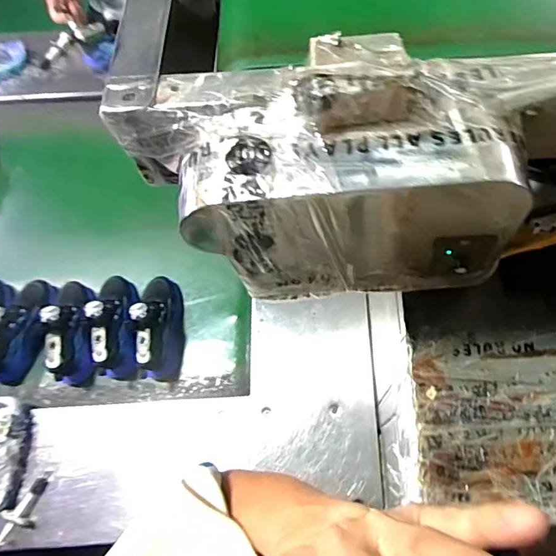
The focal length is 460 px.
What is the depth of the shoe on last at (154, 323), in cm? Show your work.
Edge pixels: (156, 276), (161, 382)
Physical span ≈ 21.5 cm
Span in pixels = √((161 − 156)² + (382 − 276)²) = 106 px
Depth = focal length × physical span ÷ span in pixels = 460 × 21.5 ÷ 106 = 93.3 cm
